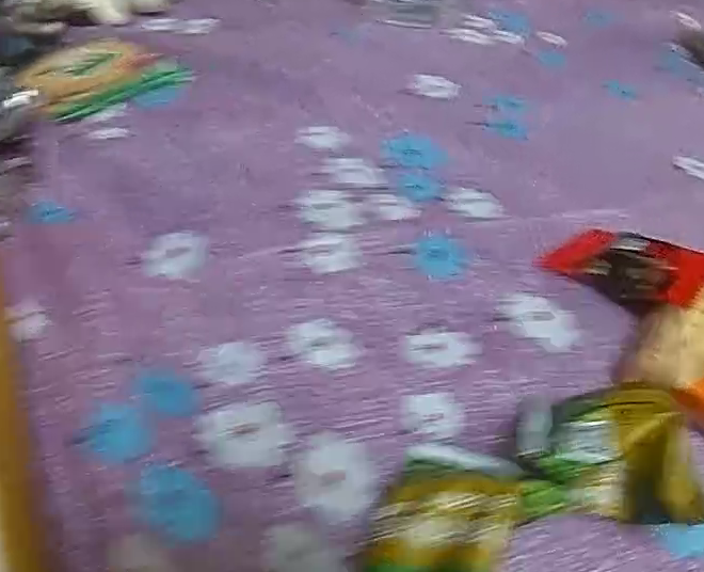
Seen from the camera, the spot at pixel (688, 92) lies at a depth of 38.6 cm.
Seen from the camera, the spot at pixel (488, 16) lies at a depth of 44.8 cm.
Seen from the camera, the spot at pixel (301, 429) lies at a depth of 18.7 cm.
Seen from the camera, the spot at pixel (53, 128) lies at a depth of 32.2 cm.
